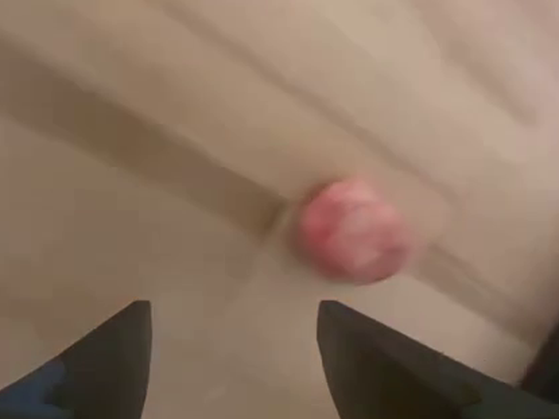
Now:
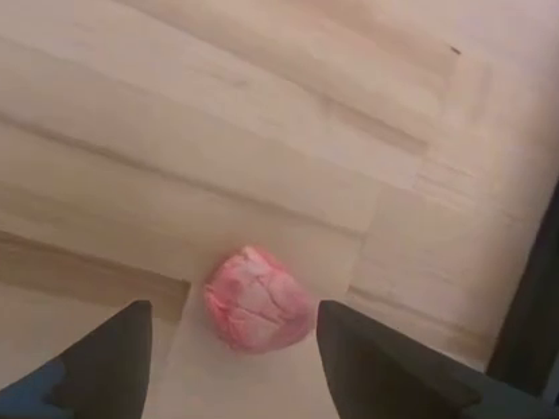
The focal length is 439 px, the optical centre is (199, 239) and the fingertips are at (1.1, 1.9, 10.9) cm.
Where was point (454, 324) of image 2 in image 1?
[519, 304]
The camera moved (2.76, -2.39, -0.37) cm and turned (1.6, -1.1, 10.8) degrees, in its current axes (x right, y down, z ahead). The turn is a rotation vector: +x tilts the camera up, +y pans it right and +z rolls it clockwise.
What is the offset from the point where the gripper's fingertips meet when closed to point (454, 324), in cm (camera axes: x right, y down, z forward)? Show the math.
In image 1: (519, 304)
Lens distortion: small
Corrected for the turn = (519, 304) rotated by (-1.6, 1.1, -10.8) degrees = (541, 254)
Disparity in x = 541 - 454 = 87 px
Pixels from centre = 541 - 199 = 342 px
Depth = (focal length · move right - pixels from centre · move ahead) / disparity = (439 · 2.76 - 342 · (-0.37)) / 87 = (1211.64 - (-126.54)) / 87 = 1338.18 / 87 = 15.4 cm
Right of the camera = (x - centre x) · depth / focal length = (454 - 199) · 15.4 / 439 = 8.9 cm
Down from the camera = (y - centre y) · depth / focal length = (324 - 239) · 15.4 / 439 = 3.0 cm
Offset = (right, down, depth) - fingertips = (8.9, 3.0, 15.4) - (1.1, 1.9, 10.9) = (7.8, 1.1, 4.5) cm
Between the fingers? no
